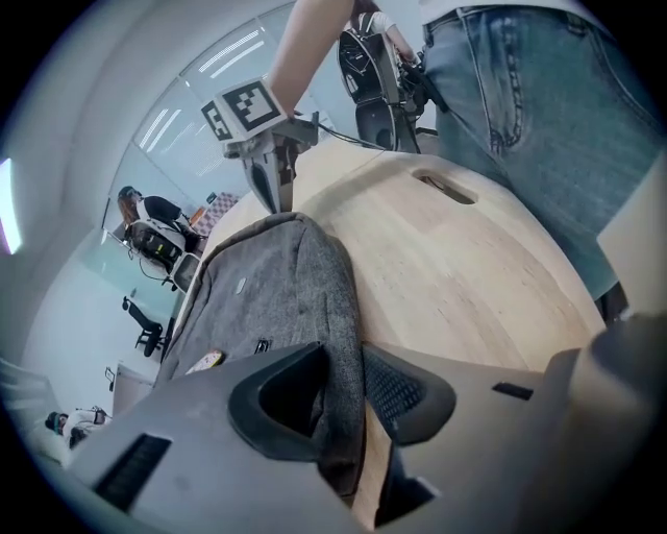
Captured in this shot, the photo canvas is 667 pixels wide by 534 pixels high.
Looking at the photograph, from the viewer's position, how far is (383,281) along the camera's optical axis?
148 mm

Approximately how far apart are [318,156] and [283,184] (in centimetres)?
40.0

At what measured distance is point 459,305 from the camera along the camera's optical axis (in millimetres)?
105

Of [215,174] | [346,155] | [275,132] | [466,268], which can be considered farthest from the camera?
[215,174]

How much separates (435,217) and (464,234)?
1.52 inches

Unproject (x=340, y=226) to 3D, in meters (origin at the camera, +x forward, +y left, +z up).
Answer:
(0.220, -0.005, 0.056)

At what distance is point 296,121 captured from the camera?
6.33 inches

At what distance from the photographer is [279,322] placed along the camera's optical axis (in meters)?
0.14

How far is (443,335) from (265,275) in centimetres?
19.0

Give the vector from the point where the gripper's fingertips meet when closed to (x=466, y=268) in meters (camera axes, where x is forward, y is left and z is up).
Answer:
(0.006, -0.106, 0.051)

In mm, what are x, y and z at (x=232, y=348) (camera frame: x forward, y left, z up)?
(145, 115, -92)

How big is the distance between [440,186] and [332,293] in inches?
8.24

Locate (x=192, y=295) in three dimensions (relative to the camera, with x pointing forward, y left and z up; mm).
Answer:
(232, 270, -55)

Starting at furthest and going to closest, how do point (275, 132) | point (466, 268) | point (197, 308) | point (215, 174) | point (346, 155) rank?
point (215, 174) → point (346, 155) → point (197, 308) → point (275, 132) → point (466, 268)

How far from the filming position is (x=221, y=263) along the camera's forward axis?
9.49 inches

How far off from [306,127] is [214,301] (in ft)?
0.98

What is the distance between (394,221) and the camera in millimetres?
181

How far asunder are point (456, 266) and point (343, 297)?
0.346 ft

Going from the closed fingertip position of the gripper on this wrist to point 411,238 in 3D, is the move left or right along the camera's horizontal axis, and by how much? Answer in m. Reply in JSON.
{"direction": "right", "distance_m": 0.072}

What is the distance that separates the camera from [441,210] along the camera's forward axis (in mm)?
159

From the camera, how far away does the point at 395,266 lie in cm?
15.0

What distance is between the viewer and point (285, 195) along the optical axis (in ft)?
0.69

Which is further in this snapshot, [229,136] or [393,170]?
[393,170]

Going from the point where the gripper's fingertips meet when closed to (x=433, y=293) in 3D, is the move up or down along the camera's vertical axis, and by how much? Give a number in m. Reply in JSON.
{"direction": "up", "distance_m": 0.030}

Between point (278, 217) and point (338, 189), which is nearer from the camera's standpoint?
point (278, 217)

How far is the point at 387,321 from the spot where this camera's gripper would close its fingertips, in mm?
39
